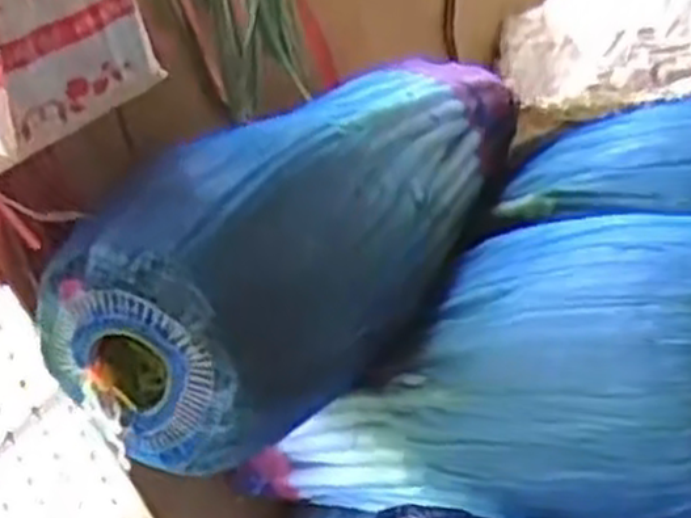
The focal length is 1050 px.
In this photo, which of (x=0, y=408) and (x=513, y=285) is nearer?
(x=513, y=285)

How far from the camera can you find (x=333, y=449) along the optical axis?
113.1cm

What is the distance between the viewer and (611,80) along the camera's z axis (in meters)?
1.289

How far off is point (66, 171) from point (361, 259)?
28.3cm

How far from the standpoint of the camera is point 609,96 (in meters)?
1.272

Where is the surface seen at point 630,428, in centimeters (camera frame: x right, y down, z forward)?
(23.1, 13.7, 83.2)

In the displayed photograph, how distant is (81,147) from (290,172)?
0.200 meters

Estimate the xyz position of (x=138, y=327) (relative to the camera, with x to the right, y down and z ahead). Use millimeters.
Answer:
(-175, 58, 903)

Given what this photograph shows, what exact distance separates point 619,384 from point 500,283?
185 millimetres

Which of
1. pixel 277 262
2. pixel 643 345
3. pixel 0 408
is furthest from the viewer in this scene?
pixel 0 408

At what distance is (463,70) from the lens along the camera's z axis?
1.244m

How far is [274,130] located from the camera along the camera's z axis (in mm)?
1029

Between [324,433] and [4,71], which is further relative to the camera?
[324,433]

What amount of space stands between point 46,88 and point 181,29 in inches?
8.97

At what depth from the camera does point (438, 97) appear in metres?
1.197

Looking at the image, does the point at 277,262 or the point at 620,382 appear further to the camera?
the point at 277,262

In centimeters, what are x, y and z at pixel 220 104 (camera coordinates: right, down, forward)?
(-13.6, -17.0, 118.6)

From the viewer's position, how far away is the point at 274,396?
926 millimetres

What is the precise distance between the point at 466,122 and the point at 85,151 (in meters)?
0.439

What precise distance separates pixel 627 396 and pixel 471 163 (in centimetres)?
45.6

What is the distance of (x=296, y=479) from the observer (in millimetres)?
1208

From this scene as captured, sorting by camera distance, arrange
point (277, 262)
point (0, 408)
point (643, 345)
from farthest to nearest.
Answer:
point (0, 408)
point (277, 262)
point (643, 345)

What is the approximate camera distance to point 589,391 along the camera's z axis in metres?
0.848
